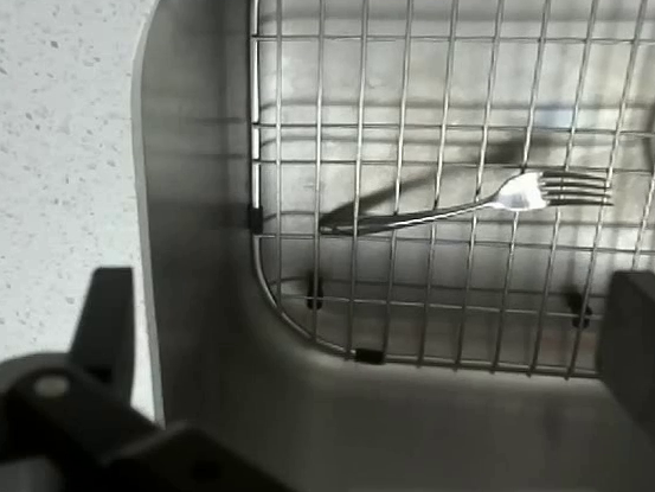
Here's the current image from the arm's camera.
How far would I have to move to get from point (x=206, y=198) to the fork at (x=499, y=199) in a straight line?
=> About 162 mm.
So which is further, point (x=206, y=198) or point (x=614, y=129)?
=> Point (x=614, y=129).
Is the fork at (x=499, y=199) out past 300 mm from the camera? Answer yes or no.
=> Yes.
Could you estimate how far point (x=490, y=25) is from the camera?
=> About 429 mm.
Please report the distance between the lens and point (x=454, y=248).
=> About 484 mm.
